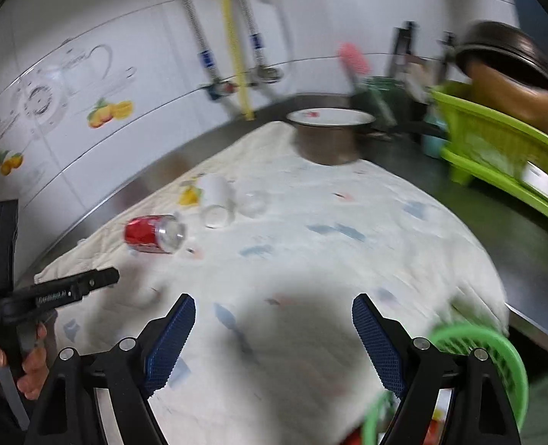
[INFO] more distant: the spot at (89, 299) or the spot at (193, 96): the spot at (193, 96)
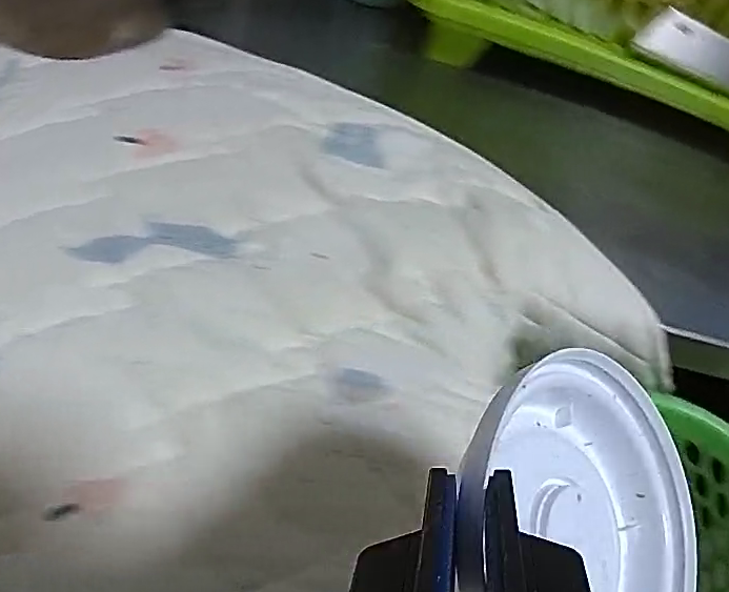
[INFO] more distant: the quilted cloth at (99, 299) or the white plastic lid at (599, 488): the quilted cloth
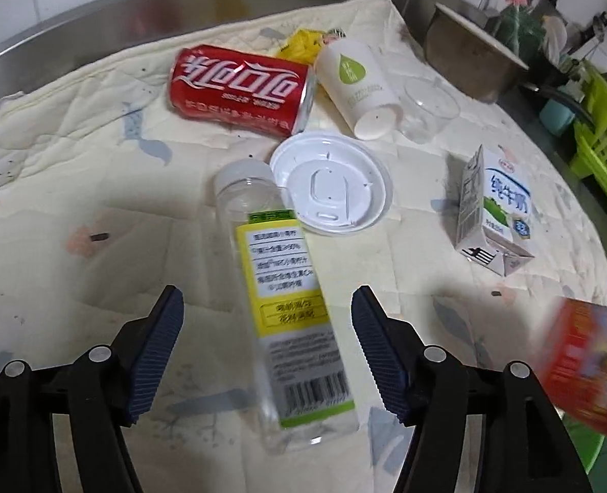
[INFO] more distant: the quilted cream cloth at (35, 197) or the steel bowl at (469, 54): the steel bowl
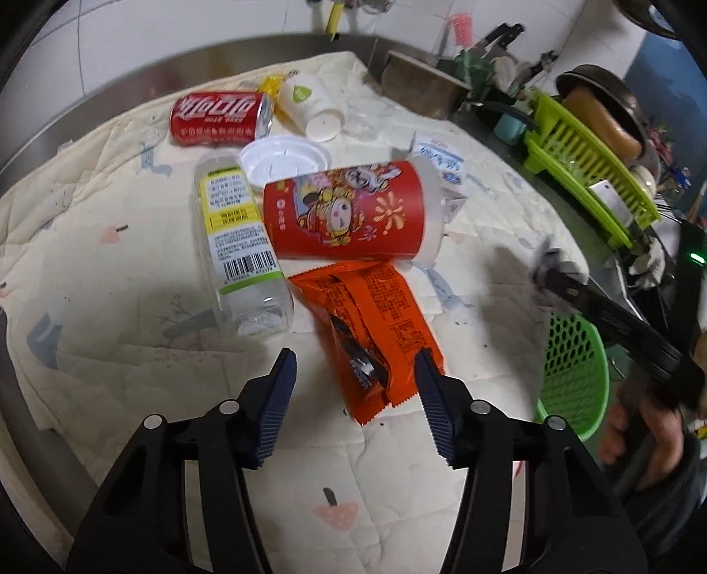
[INFO] more distant: the white paper cup at (309, 105) or the orange snack wrapper at (376, 318): the white paper cup
